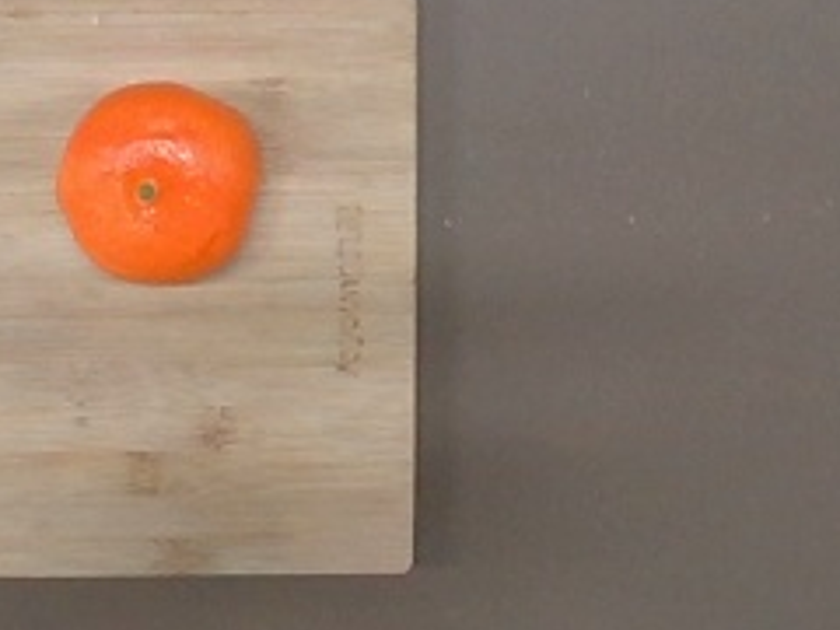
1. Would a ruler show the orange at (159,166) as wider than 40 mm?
yes
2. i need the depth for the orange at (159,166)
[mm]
Measured from the camera, the orange at (159,166) is 478 mm away.
